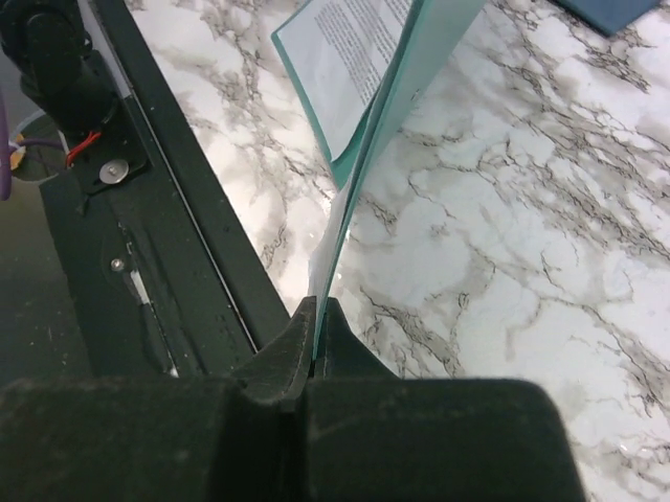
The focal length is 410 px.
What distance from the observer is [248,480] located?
4.6 centimetres

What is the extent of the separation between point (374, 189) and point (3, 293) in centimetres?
35.2

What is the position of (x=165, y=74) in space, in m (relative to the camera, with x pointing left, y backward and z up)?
(0.194, -0.459, 0.201)

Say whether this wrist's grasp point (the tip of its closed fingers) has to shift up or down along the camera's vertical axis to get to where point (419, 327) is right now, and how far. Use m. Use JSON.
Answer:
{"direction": "down", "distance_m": 0.037}

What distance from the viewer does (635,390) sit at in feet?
0.91

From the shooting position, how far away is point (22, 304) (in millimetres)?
366

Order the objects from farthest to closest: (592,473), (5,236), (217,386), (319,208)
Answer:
(5,236), (319,208), (592,473), (217,386)

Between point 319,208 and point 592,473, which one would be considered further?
point 319,208

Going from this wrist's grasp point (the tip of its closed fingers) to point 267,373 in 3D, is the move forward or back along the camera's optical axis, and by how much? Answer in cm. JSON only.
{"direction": "back", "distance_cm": 6.9}

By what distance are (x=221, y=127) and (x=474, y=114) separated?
0.817 feet

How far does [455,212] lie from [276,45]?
0.28 m

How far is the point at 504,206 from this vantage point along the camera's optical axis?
0.34m

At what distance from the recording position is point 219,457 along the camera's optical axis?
0.114 feet

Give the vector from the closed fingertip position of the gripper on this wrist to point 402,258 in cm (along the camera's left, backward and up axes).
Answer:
(-5.9, -18.8, 1.5)

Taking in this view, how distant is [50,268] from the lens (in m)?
0.38

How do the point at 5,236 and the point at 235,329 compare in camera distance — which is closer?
the point at 235,329

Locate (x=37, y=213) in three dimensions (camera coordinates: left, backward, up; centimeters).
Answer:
(29.9, -40.3, 3.9)

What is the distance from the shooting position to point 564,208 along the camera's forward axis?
0.34m

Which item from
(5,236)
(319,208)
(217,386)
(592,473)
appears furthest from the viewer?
(5,236)

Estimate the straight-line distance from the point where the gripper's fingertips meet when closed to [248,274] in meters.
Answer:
0.21

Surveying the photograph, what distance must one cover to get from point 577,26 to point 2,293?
0.61 meters

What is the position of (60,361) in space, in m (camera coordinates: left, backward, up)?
(0.233, -0.340, -0.091)

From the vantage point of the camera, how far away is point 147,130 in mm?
430

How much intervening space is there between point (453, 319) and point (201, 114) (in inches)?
12.76

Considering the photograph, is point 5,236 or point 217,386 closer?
point 217,386

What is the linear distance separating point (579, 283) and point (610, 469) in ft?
0.41

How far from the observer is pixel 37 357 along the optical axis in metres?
0.34
